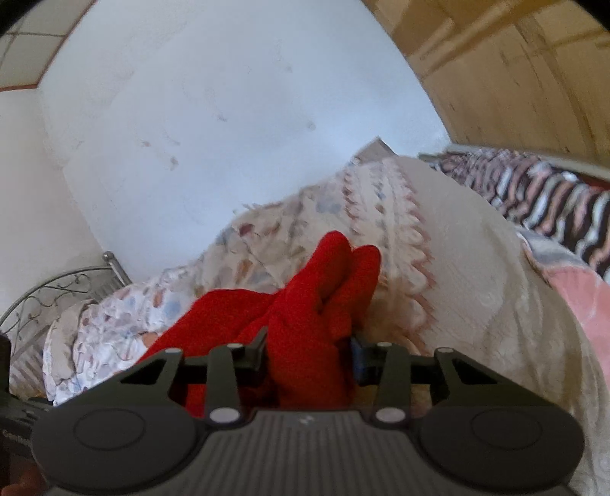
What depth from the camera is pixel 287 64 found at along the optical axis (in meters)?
1.184

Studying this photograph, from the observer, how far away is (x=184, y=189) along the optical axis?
1528 millimetres

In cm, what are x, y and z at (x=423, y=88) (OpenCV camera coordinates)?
(57.8, -88.8, 112.6)

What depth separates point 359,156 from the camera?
3.657 feet

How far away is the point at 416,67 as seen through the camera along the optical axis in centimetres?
103.3

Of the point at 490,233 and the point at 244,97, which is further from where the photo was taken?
the point at 244,97

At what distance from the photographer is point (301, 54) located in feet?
3.782

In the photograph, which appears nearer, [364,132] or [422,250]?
[422,250]

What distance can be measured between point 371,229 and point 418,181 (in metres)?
0.156

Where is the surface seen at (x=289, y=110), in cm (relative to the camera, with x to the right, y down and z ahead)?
(-9.5, -79.2, 128.8)

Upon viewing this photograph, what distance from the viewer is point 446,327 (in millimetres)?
203

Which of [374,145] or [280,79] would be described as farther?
[280,79]

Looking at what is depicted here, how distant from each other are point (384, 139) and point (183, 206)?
1206 mm

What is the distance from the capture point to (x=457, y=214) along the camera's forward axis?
360 mm

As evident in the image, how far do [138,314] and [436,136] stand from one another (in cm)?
151.1

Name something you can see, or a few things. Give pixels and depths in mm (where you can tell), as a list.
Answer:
- pink cloth [580,305]
- white wall [229,115]: 1329 mm
- red garment [305,313]

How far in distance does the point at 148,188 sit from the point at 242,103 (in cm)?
80.7

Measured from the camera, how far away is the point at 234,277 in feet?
1.982
